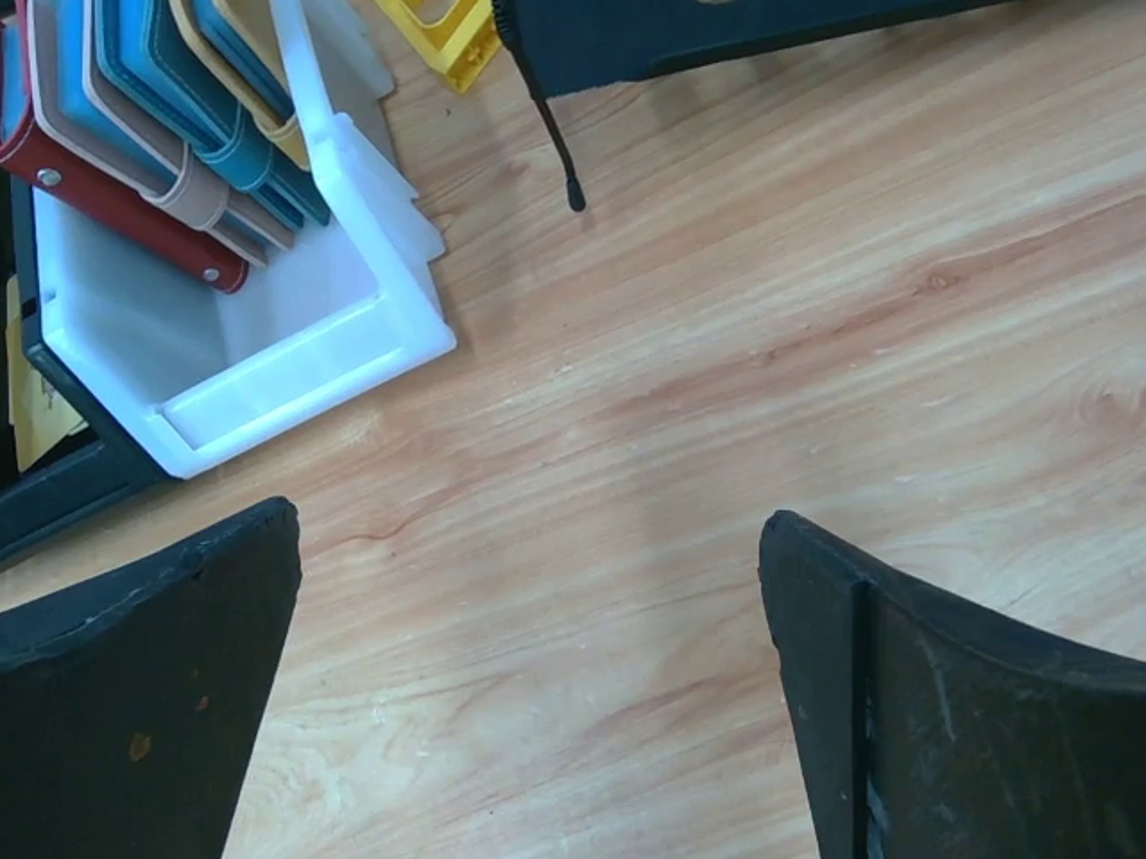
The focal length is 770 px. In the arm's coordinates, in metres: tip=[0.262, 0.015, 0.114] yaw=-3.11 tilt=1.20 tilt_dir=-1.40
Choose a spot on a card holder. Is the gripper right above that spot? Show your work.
Card holder: at (9, 138)
Where the gripper would land: (655, 571)
Offset right in the image ≈ -0.177 m
Offset up in the image ≈ 0.132 m
Image right, in the arm's axes = (cos(yaw), sin(yaw)) = (cos(-3.11), sin(-3.11)) = (-1.000, -0.032)
Image up, in the arm's axes = (-sin(yaw), cos(yaw)) = (0.032, -1.000)
Move = offset right × image right + offset up × image up = -0.177 × (-1.000, -0.032) + 0.132 × (0.032, -1.000) = (0.181, -0.126) m
Target = tip + move = (0.262, 0.015) + (0.181, -0.126) = (0.443, -0.111) m
Distance to move = √(0.181² + (-0.126)²) = 0.221 m
Lined up (within 0.02 m)? 0.221 ≥ 0.02, so no
